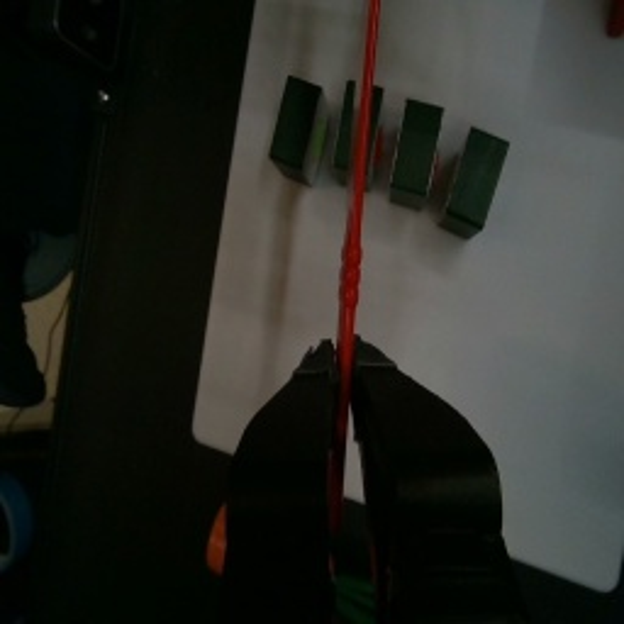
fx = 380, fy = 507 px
- Tell me if the white cutting board at pixel (x=537, y=318) is beyond 30 cm from the camera.
A) No
B) Yes
- A) No
- Depth to pixel (x=198, y=115), please.
A) 50 cm
B) 25 cm
C) 6 cm
D) 13 cm
- B) 25 cm
- Estimate depth: pixel (x=430, y=240).
A) 13 cm
B) 23 cm
C) 42 cm
D) 77 cm
- B) 23 cm
- Give me the depth of pixel (x=578, y=28).
A) 21 cm
B) 11 cm
C) 7 cm
D) 15 cm
- A) 21 cm
- What is the true 3D distance from the white cutting board at pixel (x=537, y=318) to pixel (x=442, y=137)?
A) 6 cm
B) 10 cm
- B) 10 cm
- Determine the distance from pixel (x=578, y=28) to pixel (x=198, y=115).
A) 87 cm
B) 23 cm
C) 45 cm
- B) 23 cm
- Tell me how far into the scene pixel (x=581, y=86) sits, measured from the camera.
A) 66 cm
B) 38 cm
C) 22 cm
- C) 22 cm
- Looking at this photo, what's the depth of pixel (x=127, y=474)?
A) 17 cm
B) 27 cm
- B) 27 cm
